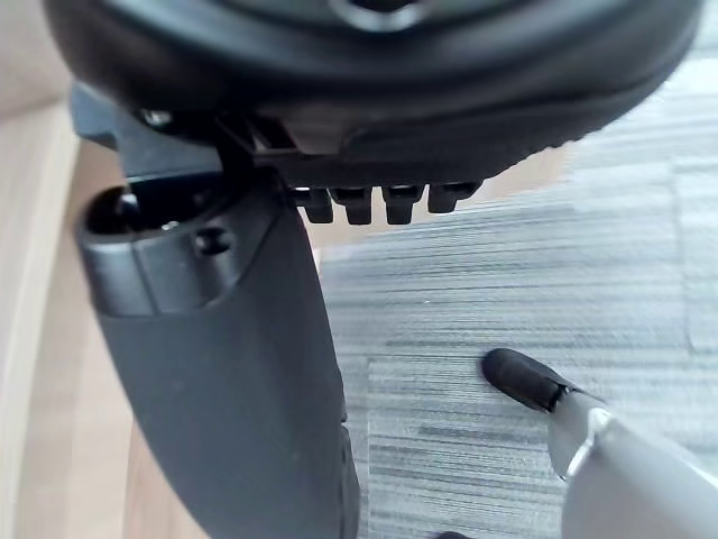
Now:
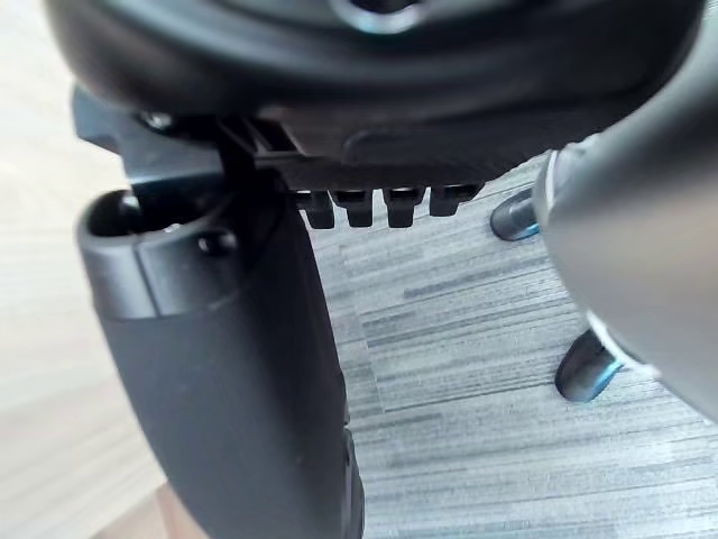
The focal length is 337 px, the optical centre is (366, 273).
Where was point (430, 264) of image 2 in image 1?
[454, 407]
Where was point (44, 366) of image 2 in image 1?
[57, 509]
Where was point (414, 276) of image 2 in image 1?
[435, 415]
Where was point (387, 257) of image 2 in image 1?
[412, 385]
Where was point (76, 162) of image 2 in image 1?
hidden
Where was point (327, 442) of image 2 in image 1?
on the gripper
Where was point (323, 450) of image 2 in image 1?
on the gripper
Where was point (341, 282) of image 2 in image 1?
[360, 394]
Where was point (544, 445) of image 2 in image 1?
out of view
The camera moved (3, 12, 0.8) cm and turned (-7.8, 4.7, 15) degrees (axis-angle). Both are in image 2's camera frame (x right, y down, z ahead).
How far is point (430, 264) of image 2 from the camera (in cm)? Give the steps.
In image 1: (454, 407)
Lens distortion: small
Corrected for the turn = (454, 407) rotated by (7.8, -4.7, -15) degrees = (446, 333)
Disparity in y = 333 - 264 = 69 px
Pixels from centre = 333 - 273 = 60 px
Depth = (focal length * move down - pixels from centre * move ahead) / disparity = (337 * 12 - 60 * 0.8) / 69 = (4044 - 48) / 69 = 3996 / 69 = 57.9 cm
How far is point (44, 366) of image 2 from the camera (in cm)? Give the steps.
In image 1: (57, 509)
Lens distortion: too large to triangulate
Depth ≈ 22.2 cm
